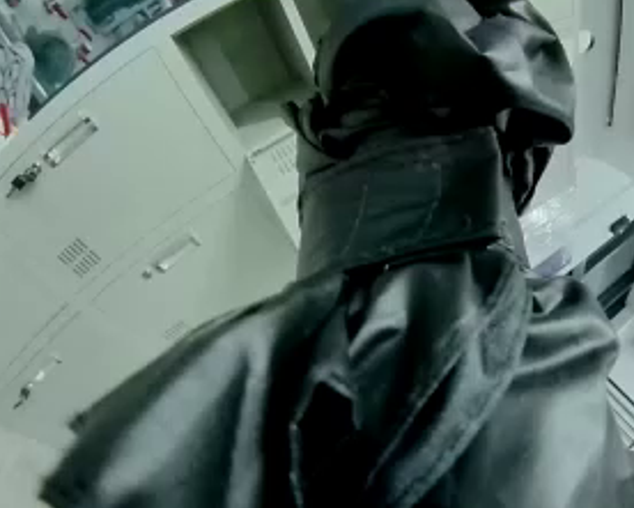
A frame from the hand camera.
What is the depth value of point [122, 228] (centimeters)? Reply in plain English.
Answer:
From the lens, point [122, 228] is about 65.7 centimeters away.
What's the distance from my viewpoint to point [141, 157] (centimeters)? Reply in plain English.
Answer:
The camera sees point [141, 157] at a depth of 60.2 centimeters.
Given point [623, 208] and point [253, 37], return the one farther from the camera. Reply in plain English.
Answer:
Ranking point [623, 208] and point [253, 37] by depth, the farther comes out as point [623, 208].
Say the depth of point [221, 231]. In centimeters, please. Reply in plain English.
Answer:
The distance from the camera to point [221, 231] is 72.7 centimeters.
38 centimeters — is point [148, 251] closer than that to the camera?
Answer:
no
i need the depth for point [223, 221]
In centimeters, please. Reply in plain English.
Answer:
In camera coordinates, point [223, 221] has a depth of 71.8 centimeters.
